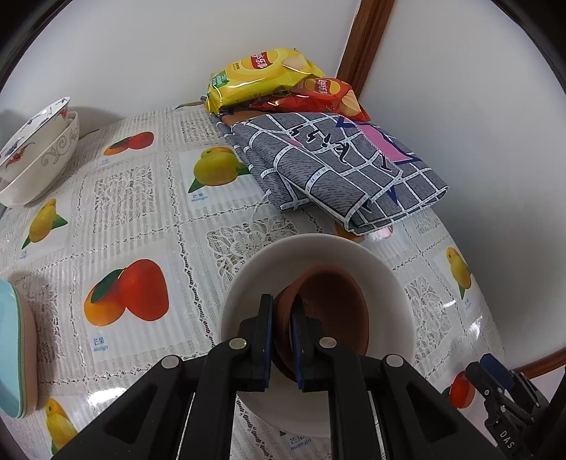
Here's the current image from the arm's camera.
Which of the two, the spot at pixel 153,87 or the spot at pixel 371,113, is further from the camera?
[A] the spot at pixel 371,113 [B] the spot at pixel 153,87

[A] the spot at pixel 371,113

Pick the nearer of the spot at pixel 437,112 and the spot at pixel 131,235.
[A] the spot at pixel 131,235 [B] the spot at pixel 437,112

[A] the spot at pixel 131,235

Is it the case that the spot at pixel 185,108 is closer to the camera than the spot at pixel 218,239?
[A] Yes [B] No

[B] No

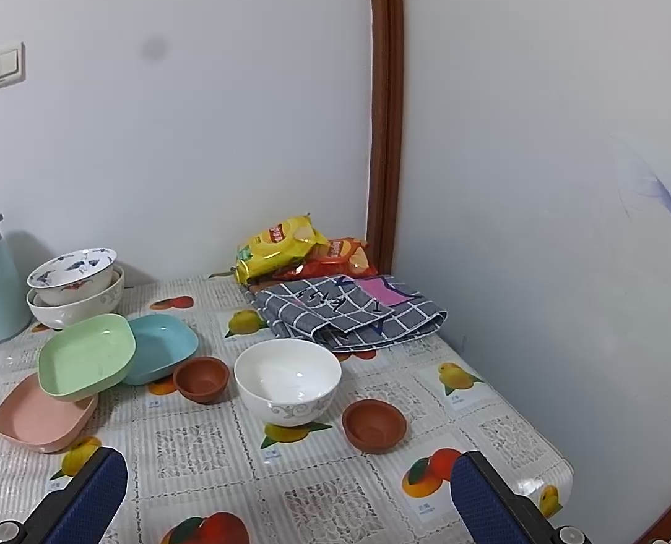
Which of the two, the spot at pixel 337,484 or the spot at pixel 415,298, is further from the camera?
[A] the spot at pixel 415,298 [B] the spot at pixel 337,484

[A] the spot at pixel 415,298

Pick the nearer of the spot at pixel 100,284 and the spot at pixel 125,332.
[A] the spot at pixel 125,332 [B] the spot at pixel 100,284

[A] the spot at pixel 125,332

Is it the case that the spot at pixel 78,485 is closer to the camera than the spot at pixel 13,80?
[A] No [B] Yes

[B] Yes

